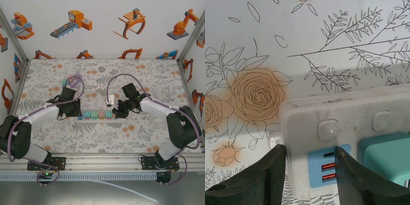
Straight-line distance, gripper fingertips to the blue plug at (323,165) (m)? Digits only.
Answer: 0.018
